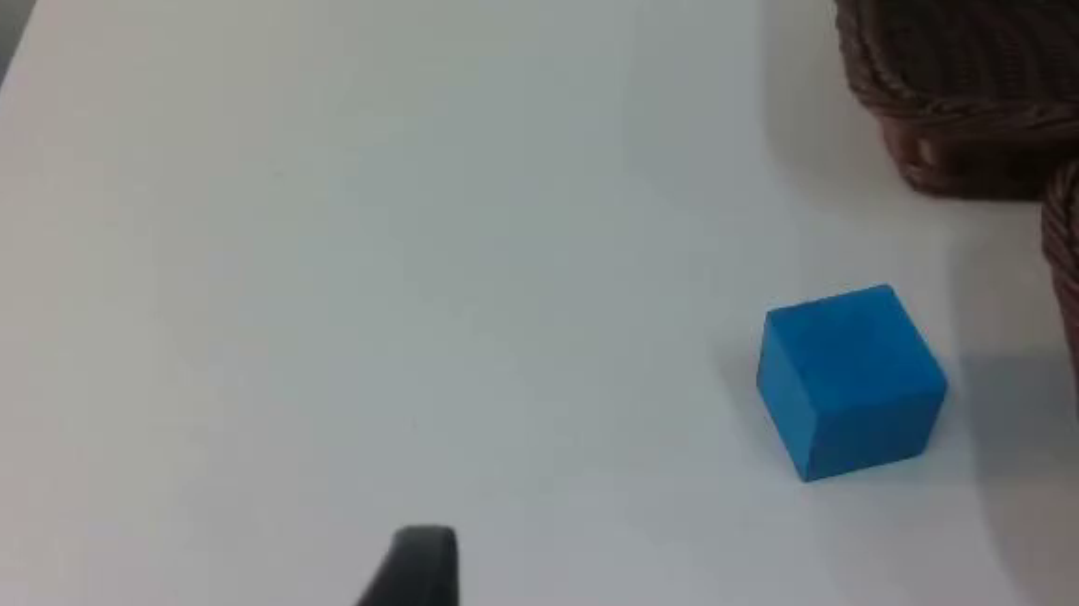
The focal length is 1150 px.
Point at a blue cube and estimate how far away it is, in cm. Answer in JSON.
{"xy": [851, 383], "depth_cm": 41.5}
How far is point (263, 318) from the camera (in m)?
0.520
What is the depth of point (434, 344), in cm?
50.3
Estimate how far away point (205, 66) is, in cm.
64.3
